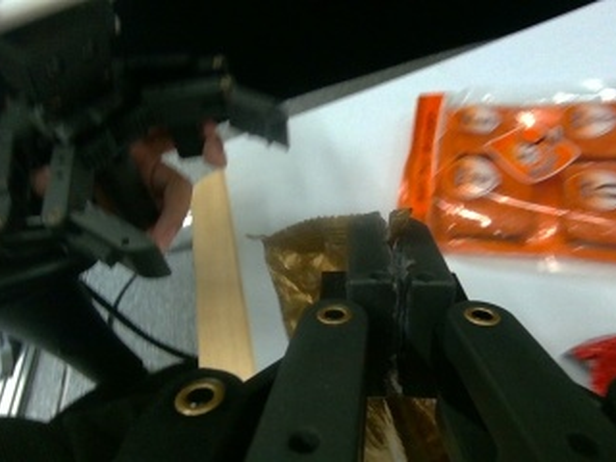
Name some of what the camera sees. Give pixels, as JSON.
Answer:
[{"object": "gold packet", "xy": [307, 251]}]

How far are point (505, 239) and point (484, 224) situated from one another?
0.016 m

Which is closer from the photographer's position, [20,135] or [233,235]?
[20,135]

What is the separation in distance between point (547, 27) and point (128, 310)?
4.004 ft

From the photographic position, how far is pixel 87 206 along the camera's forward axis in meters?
0.180

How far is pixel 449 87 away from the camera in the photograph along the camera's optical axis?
0.378 metres

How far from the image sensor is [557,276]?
0.247 meters

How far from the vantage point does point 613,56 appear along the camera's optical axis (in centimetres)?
34.1

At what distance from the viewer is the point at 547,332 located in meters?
0.230

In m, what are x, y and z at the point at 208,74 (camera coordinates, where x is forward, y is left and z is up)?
(0.228, 0.053, 0.084)

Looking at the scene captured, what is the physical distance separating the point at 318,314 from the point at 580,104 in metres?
0.319

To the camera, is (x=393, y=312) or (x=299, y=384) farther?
(x=393, y=312)

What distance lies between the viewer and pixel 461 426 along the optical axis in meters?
0.070

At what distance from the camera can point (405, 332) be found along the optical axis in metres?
0.080

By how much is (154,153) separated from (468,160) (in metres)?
0.205

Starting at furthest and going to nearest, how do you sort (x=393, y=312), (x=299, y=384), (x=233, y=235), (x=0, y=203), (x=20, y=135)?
1. (x=233, y=235)
2. (x=20, y=135)
3. (x=0, y=203)
4. (x=393, y=312)
5. (x=299, y=384)

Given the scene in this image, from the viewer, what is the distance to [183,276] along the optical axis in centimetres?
126.4

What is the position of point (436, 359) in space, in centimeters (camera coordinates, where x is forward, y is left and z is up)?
(7.8, -2.5, -2.5)
